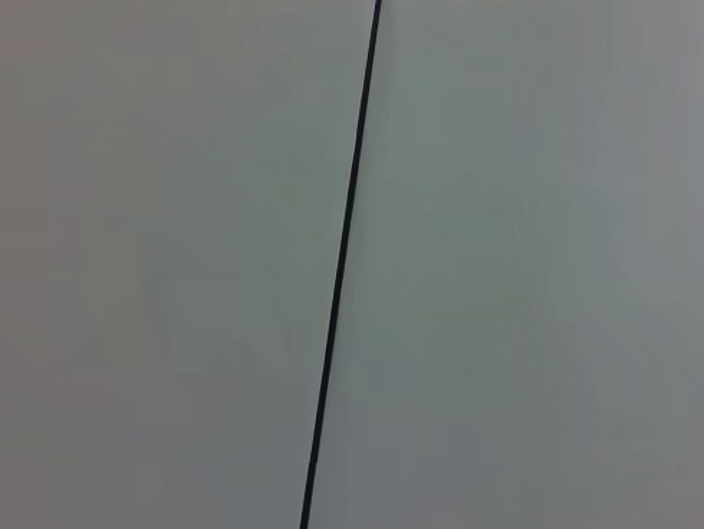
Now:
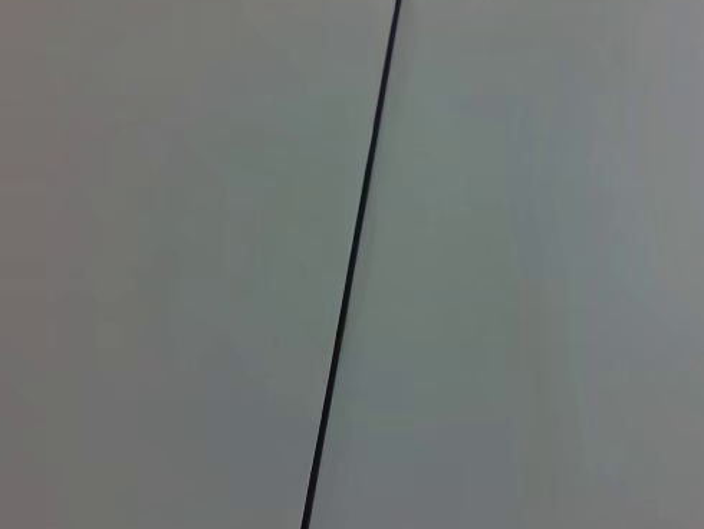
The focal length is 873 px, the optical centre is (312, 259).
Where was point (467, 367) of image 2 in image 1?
[462, 365]
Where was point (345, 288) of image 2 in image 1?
[335, 289]
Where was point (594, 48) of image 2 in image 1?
[579, 39]
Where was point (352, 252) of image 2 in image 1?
[341, 253]
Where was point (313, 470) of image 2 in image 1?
[309, 476]
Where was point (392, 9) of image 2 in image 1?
[374, 8]
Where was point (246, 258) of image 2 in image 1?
[233, 262]
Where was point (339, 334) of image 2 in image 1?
[331, 336]
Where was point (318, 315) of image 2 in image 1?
[308, 318]
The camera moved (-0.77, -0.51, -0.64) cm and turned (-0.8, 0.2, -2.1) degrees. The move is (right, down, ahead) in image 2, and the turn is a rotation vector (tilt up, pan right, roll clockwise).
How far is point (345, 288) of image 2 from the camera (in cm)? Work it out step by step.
Same point in image 1: (335, 289)
Lens distortion: small
With the camera's turn undone = (335, 289) rotated by (0.8, -0.2, 2.1) degrees = (331, 278)
Parallax in x = 331 − 345 = -14 px
Pixels from centre = 331 − 312 = 19 px
Depth = (focal length × move right − pixels from centre × move ahead) ÷ parallax = (873 × (-0.77) − 19 × (-0.64)) ÷ (-14) = (-672.21 − (-12.16)) ÷ (-14) = -660.05 ÷ (-14) = 47.1 cm
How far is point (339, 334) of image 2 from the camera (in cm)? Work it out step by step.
Same point in image 1: (331, 336)
Lens distortion: small
With the camera's turn undone = (331, 336) rotated by (0.8, -0.2, 2.1) degrees = (325, 324)
Parallax in x = 325 − 339 = -14 px
Pixels from centre = 325 − 312 = 13 px
Depth = (focal length × move right − pixels from centre × move ahead) ÷ parallax = (873 × (-0.77) − 13 × (-0.64)) ÷ (-14) = (-672.21 − (-8.32)) ÷ (-14) = -663.89 ÷ (-14) = 47.4 cm
